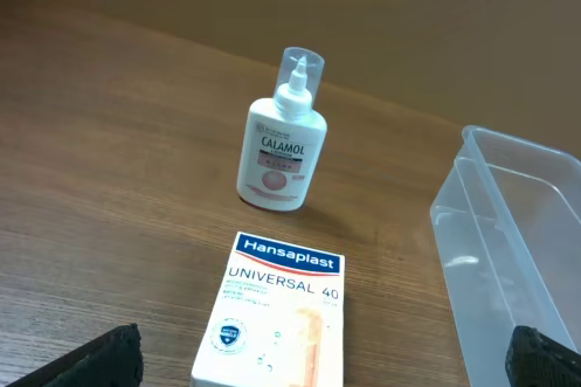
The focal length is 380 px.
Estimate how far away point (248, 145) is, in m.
0.308
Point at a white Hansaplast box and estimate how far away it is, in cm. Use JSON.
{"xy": [268, 364], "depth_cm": 20.6}
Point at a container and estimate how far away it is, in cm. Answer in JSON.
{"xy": [538, 234], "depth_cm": 39.1}
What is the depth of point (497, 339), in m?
0.256
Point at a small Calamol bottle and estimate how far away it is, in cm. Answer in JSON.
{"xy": [285, 128], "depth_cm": 28.7}
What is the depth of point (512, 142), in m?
0.383
